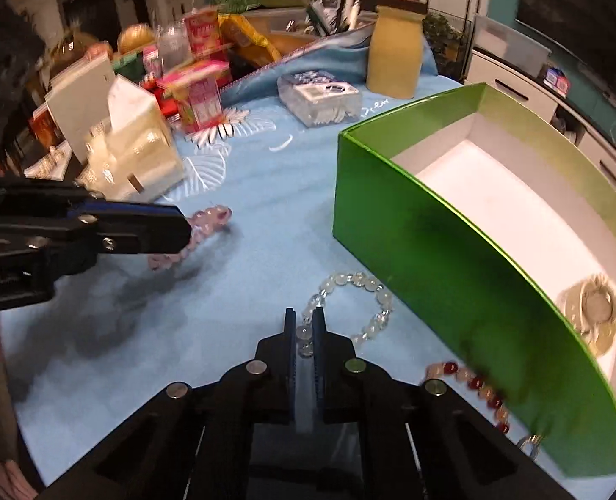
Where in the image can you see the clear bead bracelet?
(352, 281)

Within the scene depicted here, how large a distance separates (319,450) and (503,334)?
9.5 centimetres

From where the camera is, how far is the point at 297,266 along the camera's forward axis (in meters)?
0.148

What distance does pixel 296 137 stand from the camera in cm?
21.6

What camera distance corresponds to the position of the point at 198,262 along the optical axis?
151mm

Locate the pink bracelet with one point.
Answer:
(212, 218)

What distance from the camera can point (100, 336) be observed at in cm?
12.1

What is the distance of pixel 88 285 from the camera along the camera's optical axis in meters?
0.139

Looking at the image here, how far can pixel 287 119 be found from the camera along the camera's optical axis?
235 mm

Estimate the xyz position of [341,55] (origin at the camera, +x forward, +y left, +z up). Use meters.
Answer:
(0.244, -0.039, 0.229)

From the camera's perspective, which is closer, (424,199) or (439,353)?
(424,199)

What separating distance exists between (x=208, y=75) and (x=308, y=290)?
0.213m

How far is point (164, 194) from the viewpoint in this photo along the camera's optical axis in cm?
18.2

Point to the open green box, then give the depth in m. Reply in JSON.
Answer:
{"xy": [415, 237], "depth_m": 0.096}

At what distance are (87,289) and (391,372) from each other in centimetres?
20.6

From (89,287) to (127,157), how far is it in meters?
0.098

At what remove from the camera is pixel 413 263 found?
106 millimetres

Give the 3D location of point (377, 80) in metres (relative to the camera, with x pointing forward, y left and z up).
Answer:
(0.266, -0.087, 0.210)

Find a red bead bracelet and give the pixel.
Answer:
(470, 380)

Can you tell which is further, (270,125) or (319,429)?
(270,125)

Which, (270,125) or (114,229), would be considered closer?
(114,229)
